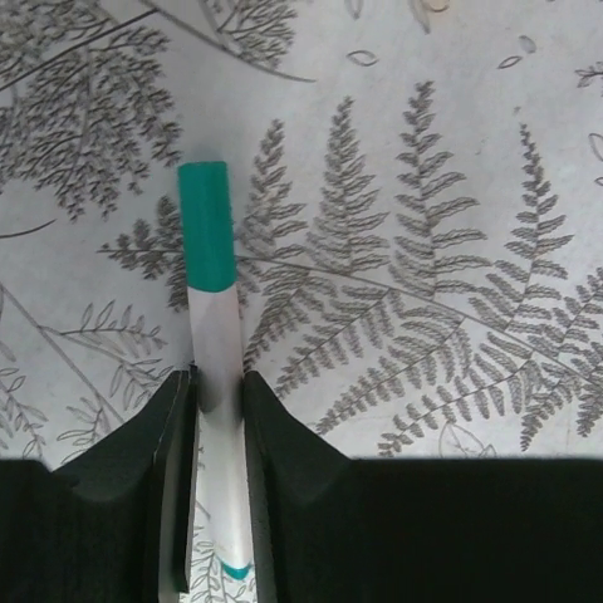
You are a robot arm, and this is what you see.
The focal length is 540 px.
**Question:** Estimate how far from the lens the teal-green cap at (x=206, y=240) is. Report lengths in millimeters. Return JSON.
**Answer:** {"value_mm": 128}

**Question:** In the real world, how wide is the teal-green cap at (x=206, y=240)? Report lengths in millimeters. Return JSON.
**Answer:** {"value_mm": 12}

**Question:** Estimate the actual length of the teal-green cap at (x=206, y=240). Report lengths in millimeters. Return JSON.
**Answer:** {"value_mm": 31}

